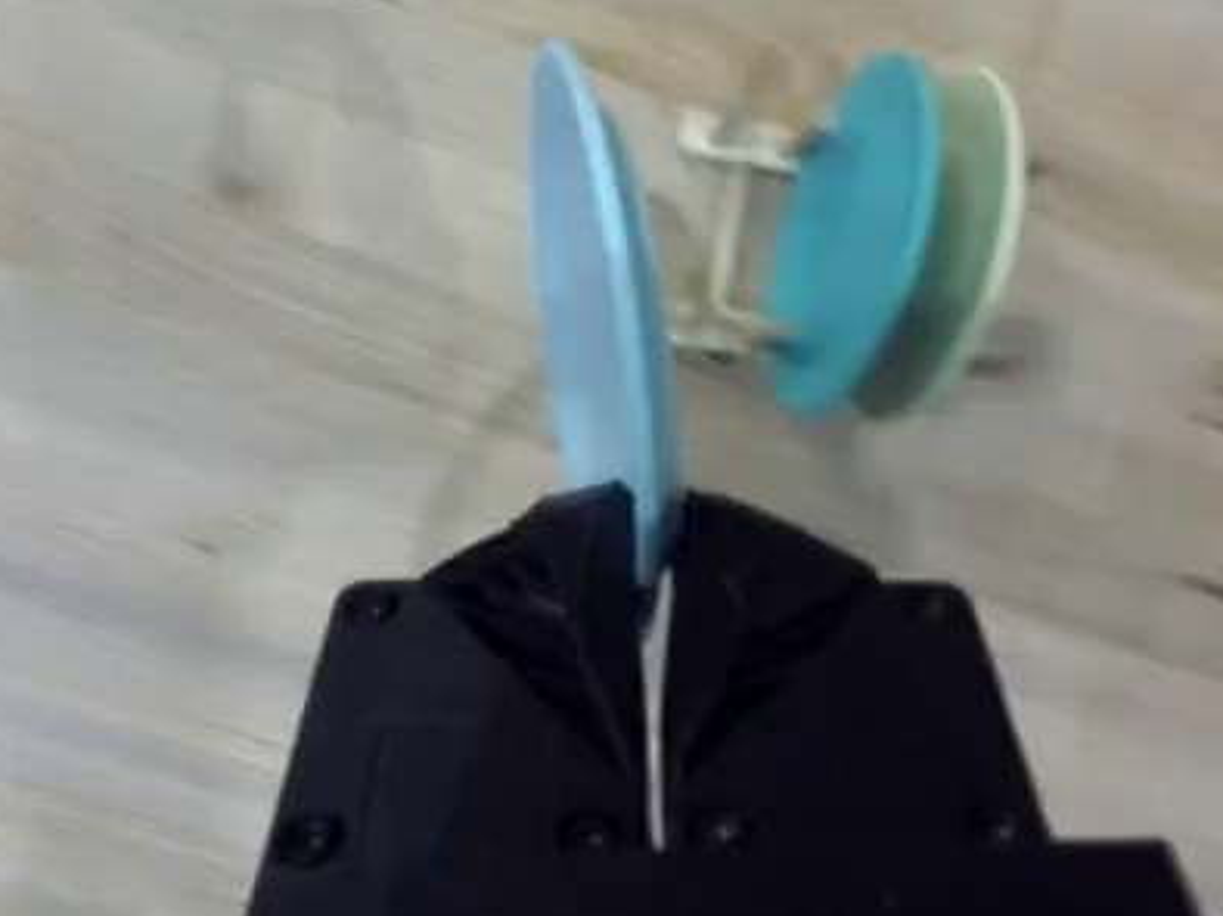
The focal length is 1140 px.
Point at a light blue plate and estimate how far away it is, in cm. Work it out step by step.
Pixel: (864, 184)
Edges: (815, 411), (894, 54)
Size in the image = √((894 − 815)² + (411 − 54)²) = 366 px
Real size ≈ 10.9 cm
Distance from the camera = focal length × real size / size in the image = 1140 × 10.9 / 366 = 34.0 cm
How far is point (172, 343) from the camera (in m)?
0.409
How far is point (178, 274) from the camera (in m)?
0.408
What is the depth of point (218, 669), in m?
0.416
